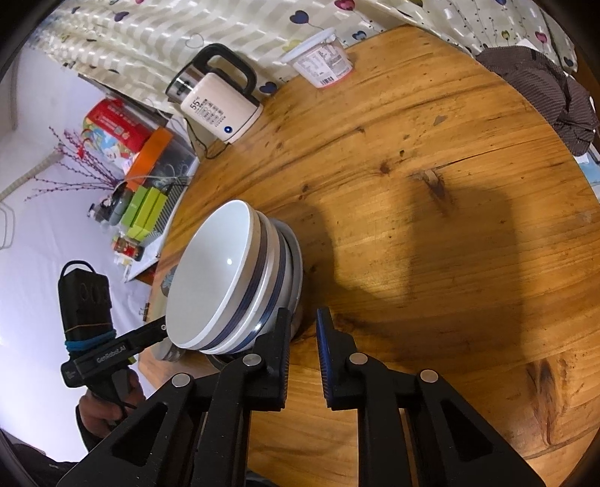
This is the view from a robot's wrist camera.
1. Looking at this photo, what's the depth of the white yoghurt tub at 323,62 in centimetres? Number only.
27.8
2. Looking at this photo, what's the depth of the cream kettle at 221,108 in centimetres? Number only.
44.1
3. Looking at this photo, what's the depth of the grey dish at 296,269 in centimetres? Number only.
13.8
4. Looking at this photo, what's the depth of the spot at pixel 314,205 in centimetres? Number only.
21.8
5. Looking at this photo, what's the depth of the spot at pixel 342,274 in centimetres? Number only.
16.7
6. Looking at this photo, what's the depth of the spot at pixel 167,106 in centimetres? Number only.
52.1
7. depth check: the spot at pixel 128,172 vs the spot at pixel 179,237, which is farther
spot at pixel 128,172
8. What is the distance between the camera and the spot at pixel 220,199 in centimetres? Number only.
39.4
